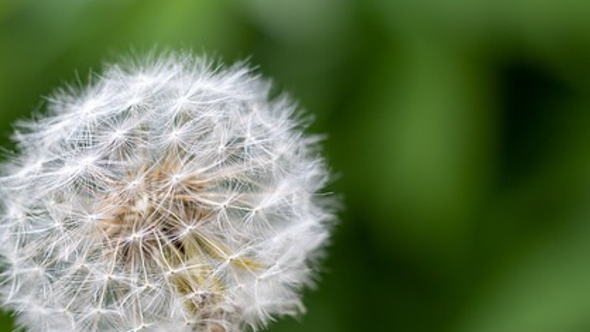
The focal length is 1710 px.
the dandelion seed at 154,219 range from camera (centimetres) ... 20.2
